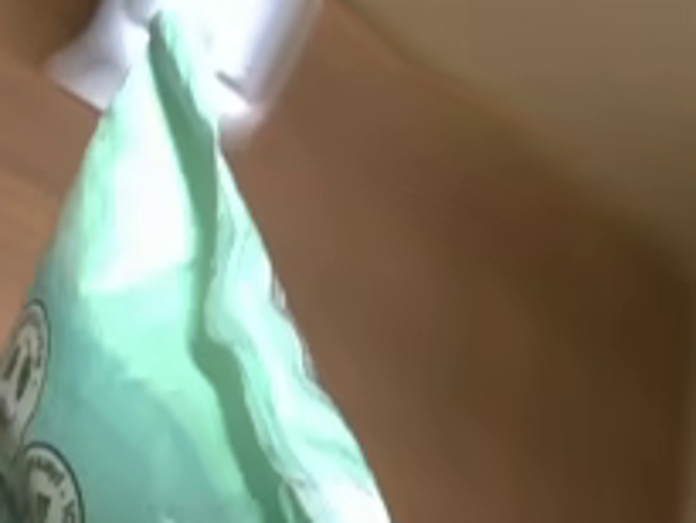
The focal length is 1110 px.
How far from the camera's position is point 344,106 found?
2.507 ft

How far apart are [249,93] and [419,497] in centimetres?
33.5

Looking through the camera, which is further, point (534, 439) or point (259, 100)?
point (534, 439)

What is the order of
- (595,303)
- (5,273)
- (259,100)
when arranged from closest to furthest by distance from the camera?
1. (5,273)
2. (259,100)
3. (595,303)

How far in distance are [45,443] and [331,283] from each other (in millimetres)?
661

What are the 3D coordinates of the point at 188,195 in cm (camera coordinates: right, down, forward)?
(-1.4, -0.6, 9.7)

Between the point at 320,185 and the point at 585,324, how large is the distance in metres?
0.35

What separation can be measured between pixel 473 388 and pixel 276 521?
790mm

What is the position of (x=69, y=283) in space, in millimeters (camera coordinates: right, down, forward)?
(-24, 2, 92)

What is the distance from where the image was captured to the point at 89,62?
0.59 metres

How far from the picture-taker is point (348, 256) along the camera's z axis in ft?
2.50

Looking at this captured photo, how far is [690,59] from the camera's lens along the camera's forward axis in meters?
0.73

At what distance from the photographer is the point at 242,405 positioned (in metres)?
0.09

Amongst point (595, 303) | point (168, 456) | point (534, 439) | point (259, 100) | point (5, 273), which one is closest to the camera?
point (168, 456)

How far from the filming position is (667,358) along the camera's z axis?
43.39 inches

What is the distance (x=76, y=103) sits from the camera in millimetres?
593

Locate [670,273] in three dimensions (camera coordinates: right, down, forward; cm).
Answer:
(27.2, 1.0, 101.9)

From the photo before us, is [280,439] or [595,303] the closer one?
[280,439]

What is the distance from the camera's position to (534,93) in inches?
31.68

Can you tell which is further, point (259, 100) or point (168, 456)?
point (259, 100)

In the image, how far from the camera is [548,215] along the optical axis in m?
0.95

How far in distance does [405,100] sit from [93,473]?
746mm

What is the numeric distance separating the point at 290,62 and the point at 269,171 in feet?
0.25
